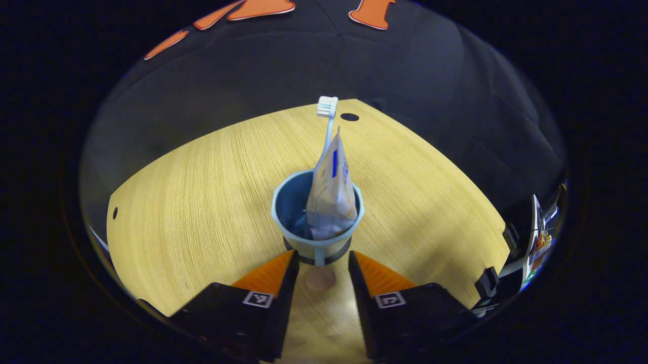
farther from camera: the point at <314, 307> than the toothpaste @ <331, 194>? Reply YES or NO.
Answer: YES
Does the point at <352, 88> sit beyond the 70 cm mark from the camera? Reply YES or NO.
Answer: NO
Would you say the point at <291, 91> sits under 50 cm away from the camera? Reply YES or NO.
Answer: YES
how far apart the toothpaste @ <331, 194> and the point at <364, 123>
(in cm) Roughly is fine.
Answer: Around 34 cm, point to point.
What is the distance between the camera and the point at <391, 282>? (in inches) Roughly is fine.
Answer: 3 in.
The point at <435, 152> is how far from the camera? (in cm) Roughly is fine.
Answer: Approximately 32 cm.
